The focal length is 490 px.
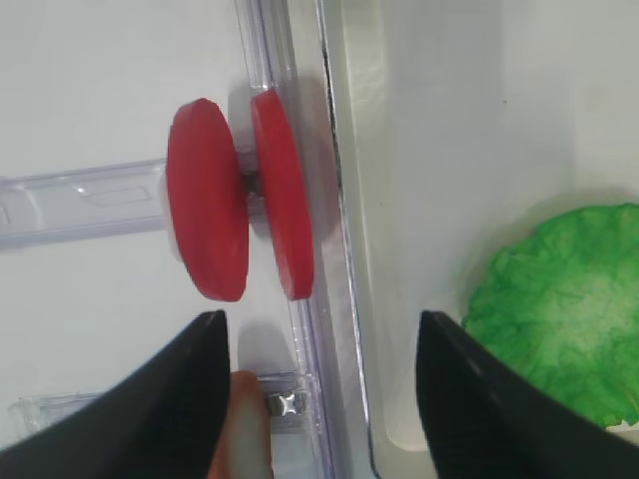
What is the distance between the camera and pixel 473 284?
0.255 m

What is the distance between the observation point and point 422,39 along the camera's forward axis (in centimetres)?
22.0

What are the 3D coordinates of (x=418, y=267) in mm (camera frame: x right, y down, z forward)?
(51, 26, 253)

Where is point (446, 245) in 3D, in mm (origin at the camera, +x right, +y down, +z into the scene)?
(64, 14, 249)

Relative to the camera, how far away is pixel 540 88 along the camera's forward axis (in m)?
0.224

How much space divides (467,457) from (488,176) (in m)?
0.173

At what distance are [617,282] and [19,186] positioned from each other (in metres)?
0.292

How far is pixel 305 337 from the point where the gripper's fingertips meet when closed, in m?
0.151

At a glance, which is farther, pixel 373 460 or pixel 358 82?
pixel 373 460

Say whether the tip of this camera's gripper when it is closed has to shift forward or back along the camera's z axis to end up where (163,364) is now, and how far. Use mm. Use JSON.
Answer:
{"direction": "back", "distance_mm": 32}

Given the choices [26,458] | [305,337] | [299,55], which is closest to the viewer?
[26,458]

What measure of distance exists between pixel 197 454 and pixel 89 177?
184 mm

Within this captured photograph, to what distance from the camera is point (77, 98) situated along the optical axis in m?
0.231

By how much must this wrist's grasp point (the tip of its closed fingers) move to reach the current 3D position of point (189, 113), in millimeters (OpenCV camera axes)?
(-47, -65, 52)

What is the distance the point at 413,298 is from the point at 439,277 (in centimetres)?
1.8

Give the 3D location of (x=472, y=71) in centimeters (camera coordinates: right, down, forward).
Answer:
(6.9, -6.6, 22.3)

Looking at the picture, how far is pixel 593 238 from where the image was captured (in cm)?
22.5

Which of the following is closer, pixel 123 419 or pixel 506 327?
pixel 123 419

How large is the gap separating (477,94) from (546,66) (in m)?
0.031

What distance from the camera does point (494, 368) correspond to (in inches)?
3.51

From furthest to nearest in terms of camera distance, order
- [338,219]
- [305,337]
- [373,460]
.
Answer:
1. [373,460]
2. [305,337]
3. [338,219]

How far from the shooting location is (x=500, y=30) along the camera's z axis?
0.217 meters

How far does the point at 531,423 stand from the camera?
7.1 cm

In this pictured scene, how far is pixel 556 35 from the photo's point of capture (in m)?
0.217

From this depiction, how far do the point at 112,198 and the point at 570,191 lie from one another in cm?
22.4

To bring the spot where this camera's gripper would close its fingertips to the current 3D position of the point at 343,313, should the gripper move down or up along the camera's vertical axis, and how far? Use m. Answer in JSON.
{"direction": "down", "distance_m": 0.024}

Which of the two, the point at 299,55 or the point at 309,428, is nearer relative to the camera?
the point at 299,55
